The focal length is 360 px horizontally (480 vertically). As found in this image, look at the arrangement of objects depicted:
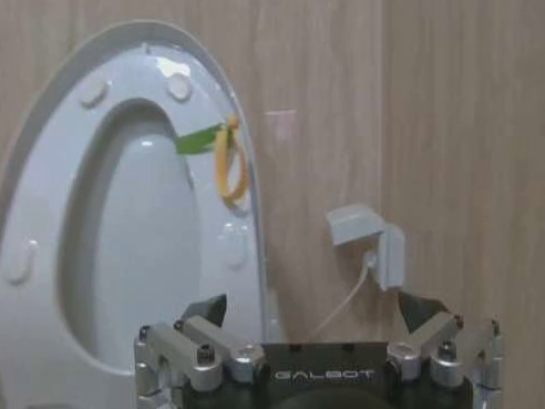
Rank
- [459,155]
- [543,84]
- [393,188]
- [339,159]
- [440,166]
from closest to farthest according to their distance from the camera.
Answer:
[543,84]
[459,155]
[440,166]
[393,188]
[339,159]

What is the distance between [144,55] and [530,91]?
552mm

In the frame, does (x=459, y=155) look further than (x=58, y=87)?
No

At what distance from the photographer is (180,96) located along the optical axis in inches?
22.25

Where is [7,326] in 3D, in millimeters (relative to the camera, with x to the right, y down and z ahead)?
(-362, 125, 515)

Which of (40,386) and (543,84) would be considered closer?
(543,84)

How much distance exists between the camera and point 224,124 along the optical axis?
1.779 ft

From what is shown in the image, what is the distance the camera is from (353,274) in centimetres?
87.8

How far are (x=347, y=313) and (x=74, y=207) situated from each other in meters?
0.60

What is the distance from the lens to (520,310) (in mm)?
372

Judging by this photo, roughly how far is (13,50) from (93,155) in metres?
0.43

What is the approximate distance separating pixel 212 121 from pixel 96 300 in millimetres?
273

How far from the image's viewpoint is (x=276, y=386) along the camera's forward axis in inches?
4.81

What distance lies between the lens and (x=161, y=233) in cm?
59.0

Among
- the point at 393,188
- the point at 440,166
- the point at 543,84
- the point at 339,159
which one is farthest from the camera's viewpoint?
the point at 339,159

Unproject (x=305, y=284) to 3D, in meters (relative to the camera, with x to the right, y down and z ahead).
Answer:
(0.084, 0.148, 0.883)

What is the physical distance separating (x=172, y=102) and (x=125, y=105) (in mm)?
76

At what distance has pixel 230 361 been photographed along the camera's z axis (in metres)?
0.13

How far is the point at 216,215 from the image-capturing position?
1.729ft

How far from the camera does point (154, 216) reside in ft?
1.94

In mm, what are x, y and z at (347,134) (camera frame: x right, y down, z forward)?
(186, -128, 862)

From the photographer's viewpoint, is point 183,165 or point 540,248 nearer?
point 540,248

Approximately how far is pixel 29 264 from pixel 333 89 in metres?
0.65
